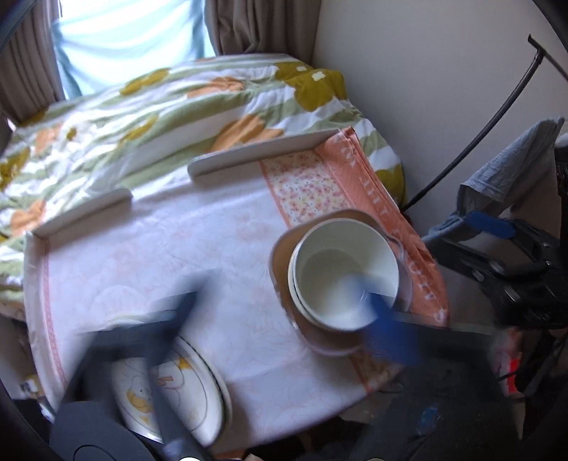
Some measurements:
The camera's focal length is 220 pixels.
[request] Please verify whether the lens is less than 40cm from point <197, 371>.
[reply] yep
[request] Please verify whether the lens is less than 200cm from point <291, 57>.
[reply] yep
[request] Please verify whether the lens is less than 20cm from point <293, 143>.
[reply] nope
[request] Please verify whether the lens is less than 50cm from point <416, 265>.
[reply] yep
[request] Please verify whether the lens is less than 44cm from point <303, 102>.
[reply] nope
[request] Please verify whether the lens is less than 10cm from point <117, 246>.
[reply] nope
